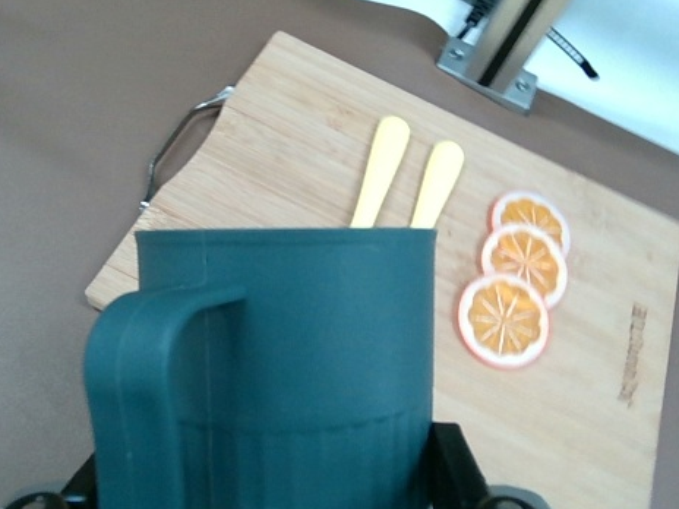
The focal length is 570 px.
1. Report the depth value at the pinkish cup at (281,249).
I don't see a pinkish cup.
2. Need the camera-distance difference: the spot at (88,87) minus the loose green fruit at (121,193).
I can't spot any loose green fruit.
3. Quick one: depth of the spot at (283,107)?
About 38.2 cm.
